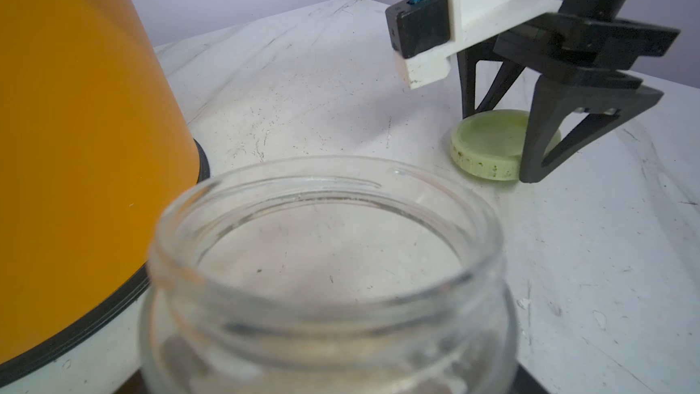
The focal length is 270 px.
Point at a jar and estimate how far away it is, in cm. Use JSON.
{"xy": [357, 288], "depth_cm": 17.0}
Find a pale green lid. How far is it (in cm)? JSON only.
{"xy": [487, 138], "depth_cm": 24.1}
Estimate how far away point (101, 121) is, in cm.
13.1
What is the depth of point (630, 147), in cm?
26.4
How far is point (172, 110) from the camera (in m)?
0.193
